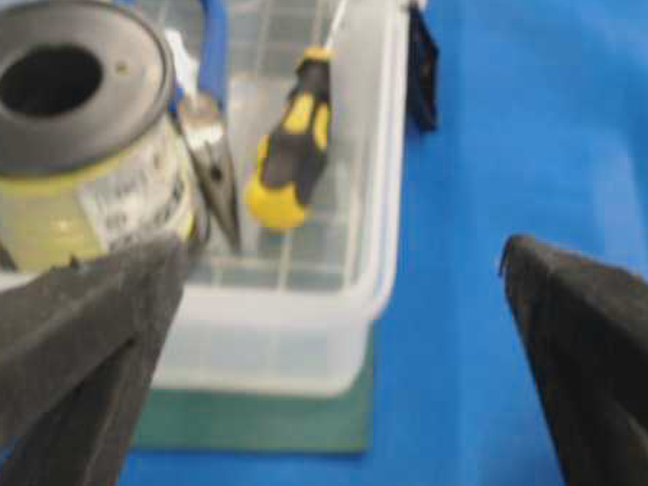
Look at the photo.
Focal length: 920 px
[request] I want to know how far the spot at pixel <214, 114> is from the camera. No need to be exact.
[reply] 15 inches
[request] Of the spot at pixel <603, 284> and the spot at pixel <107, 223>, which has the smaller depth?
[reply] the spot at pixel <603, 284>
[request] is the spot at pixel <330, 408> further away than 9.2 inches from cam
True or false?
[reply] true
